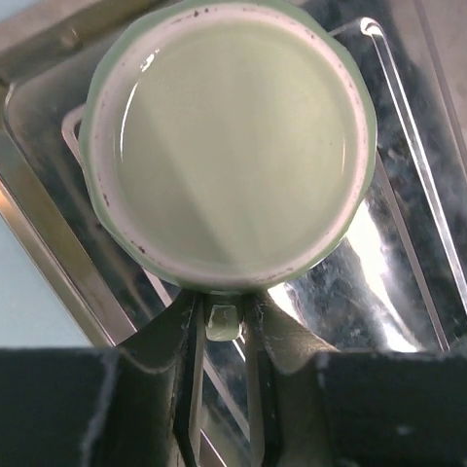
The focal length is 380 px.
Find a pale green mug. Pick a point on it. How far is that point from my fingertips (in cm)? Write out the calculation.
Where the fingertips would meet: at (226, 281), depth ≈ 14.9 cm
Pale green mug: at (226, 138), depth ≈ 9.7 cm
Ahead = object depth - fingertip depth = 9.7 - 14.9 = -5.2 cm
Right of the fingertips ≈ 0.1 cm
Down from the fingertips ≈ -4.3 cm
Total distance = √(ahead² + right² + down²) = √((-5.2)² + 0.1² + (-4.3)²) = 6.7 cm
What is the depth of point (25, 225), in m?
0.179
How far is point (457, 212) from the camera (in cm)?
20.7
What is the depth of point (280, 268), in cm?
10.5
